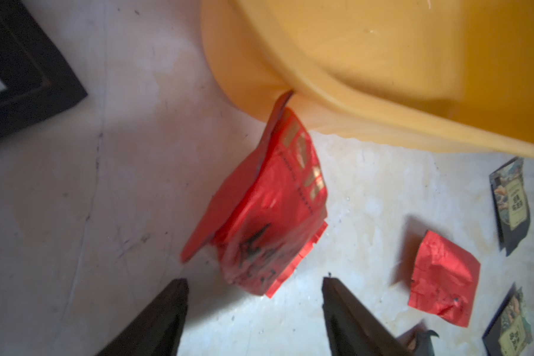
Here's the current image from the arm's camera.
Prompt: Approach-axis distance from fingertips to the red sachet located at 447,268, please.
Response: 4.7 centimeters.

Prompt: The gripper must shift which way to line up with the red sachet located at 447,268, left or right?
Response: Right, as far as I can tell.

